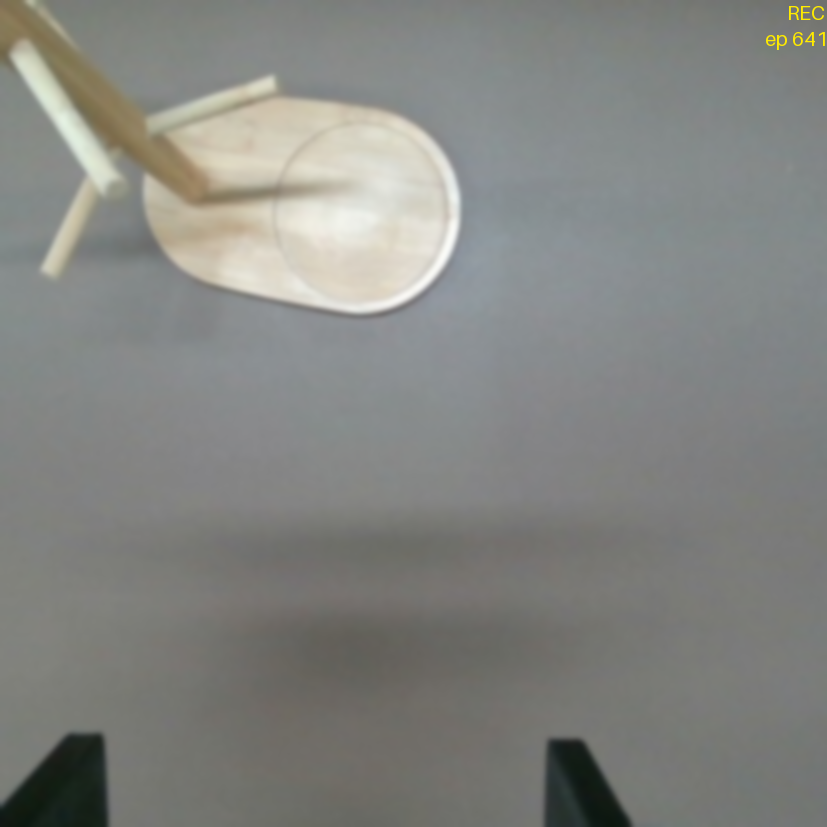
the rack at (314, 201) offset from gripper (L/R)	1.3 inches left.
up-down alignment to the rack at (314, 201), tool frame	8.5 inches up.
